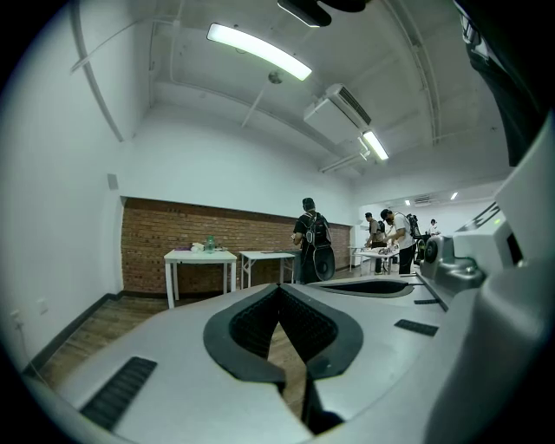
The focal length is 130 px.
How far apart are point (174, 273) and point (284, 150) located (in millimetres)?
2943

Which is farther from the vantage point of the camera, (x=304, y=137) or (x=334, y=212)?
(x=334, y=212)

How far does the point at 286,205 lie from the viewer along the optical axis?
2484 millimetres

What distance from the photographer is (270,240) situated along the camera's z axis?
237.7 centimetres

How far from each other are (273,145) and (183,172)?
1.743 meters

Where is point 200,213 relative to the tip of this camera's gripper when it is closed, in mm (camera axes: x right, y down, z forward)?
(-1134, -150, 1684)

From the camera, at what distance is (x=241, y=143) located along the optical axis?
81.41 inches

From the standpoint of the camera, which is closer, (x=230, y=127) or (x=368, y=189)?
(x=230, y=127)

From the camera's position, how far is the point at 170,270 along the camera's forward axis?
107.6cm

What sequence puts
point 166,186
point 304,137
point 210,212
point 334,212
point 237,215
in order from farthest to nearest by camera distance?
1. point 334,212
2. point 304,137
3. point 237,215
4. point 210,212
5. point 166,186

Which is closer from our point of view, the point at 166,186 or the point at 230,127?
the point at 166,186

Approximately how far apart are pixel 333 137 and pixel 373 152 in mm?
1430

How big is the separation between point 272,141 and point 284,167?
59.3 cm

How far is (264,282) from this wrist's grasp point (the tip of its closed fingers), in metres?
2.336

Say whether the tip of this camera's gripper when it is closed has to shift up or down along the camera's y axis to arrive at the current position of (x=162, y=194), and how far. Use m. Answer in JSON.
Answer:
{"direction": "up", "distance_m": 0.393}

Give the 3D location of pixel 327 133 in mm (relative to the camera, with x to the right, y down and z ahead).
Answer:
(850, -1459, 1876)

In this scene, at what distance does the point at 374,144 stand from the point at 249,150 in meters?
2.380

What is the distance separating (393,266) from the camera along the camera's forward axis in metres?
2.856

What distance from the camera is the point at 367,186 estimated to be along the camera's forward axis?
11.637 feet

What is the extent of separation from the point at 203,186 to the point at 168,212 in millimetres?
618

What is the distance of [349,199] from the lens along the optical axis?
3.862 metres

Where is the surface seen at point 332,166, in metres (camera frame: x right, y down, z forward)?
(1.387, -1.342, 2.964)

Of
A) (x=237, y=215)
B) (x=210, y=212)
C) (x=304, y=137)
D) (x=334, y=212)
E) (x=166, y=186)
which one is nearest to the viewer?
(x=166, y=186)

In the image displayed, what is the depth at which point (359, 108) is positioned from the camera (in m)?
1.360

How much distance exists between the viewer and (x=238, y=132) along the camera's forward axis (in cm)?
204.8

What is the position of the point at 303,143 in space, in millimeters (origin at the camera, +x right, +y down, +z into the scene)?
(593, -1714, 2651)

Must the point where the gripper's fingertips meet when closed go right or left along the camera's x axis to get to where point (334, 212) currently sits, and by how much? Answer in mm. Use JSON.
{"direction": "right", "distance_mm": 1528}
